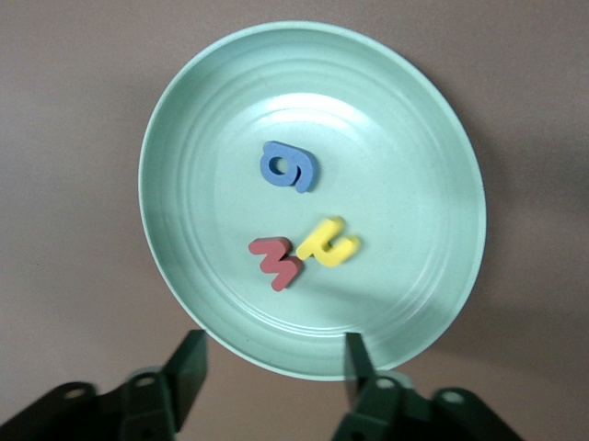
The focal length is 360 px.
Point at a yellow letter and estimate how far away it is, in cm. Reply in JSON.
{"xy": [327, 243], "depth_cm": 20.9}
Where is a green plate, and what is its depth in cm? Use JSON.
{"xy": [193, 119], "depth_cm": 21.4}
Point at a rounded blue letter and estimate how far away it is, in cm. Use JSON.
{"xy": [288, 166], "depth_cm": 20.1}
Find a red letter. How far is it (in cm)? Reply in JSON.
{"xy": [276, 259], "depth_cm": 22.1}
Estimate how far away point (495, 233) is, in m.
0.182
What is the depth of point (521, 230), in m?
0.177
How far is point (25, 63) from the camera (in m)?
0.265
